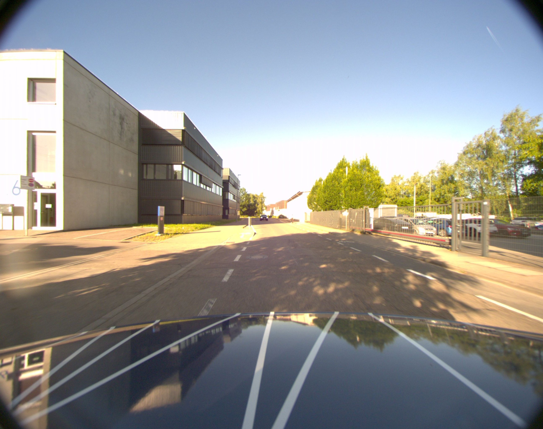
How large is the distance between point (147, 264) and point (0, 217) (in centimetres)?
1398

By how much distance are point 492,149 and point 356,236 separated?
127ft

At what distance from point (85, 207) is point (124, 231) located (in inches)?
129

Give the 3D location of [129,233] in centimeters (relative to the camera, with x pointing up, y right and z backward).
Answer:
(-116, -966, -1291)

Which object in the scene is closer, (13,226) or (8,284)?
(8,284)

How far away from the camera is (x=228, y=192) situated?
4159cm

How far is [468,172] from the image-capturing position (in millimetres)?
37704

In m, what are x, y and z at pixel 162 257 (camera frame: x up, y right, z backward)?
(-1.67, -4.56, -7.87)

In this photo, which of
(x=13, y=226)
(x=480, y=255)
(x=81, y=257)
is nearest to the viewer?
(x=81, y=257)

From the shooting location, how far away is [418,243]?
37.4ft

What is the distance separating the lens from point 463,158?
38669 millimetres

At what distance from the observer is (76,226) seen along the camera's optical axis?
1298cm

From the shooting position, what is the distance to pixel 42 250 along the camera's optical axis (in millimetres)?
8037

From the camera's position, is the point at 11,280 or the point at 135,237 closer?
the point at 11,280

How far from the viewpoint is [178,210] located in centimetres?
1905

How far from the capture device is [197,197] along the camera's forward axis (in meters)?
22.8

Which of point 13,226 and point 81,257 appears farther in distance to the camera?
point 13,226

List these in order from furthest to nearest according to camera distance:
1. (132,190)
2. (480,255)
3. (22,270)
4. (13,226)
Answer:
(132,190)
(13,226)
(480,255)
(22,270)

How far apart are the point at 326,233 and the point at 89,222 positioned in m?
19.1

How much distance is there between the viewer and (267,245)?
10467mm

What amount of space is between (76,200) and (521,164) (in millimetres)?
58506

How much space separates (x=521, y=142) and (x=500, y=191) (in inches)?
305

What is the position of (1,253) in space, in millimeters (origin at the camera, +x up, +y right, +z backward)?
(-1417, -10321, -7261)
